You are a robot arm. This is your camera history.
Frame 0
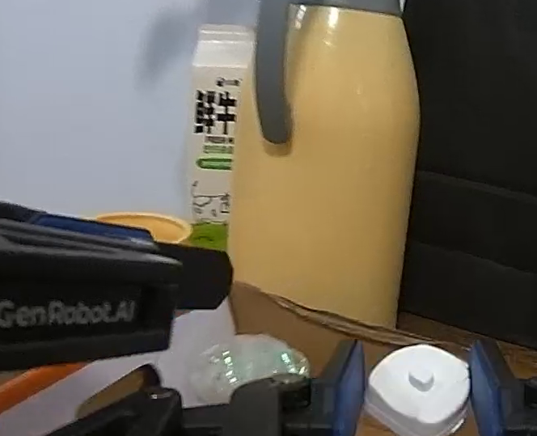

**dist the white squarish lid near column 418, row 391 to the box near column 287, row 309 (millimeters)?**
236

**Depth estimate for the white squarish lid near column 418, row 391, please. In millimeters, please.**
133

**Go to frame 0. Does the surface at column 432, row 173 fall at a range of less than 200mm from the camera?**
no

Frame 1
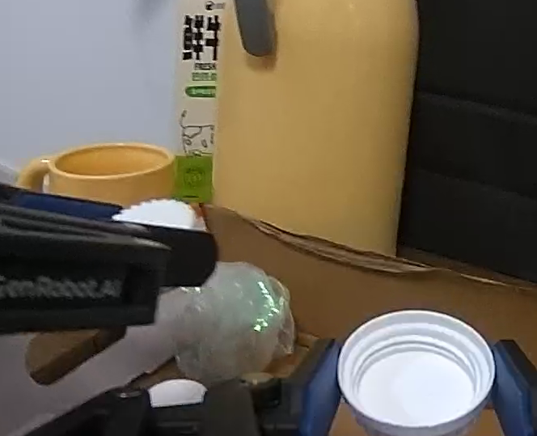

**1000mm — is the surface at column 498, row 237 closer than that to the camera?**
yes

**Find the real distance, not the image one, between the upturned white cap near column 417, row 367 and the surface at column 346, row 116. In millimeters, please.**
249

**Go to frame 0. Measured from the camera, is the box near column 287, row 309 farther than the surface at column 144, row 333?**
yes

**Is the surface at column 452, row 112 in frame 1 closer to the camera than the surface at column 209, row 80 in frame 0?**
yes

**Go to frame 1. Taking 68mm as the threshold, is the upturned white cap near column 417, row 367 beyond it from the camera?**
yes

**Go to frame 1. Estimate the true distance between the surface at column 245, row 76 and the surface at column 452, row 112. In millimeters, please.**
175

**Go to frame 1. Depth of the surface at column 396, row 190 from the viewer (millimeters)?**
414

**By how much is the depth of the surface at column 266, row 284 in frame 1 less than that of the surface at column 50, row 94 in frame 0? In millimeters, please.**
723

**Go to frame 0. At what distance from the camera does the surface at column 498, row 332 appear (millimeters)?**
474

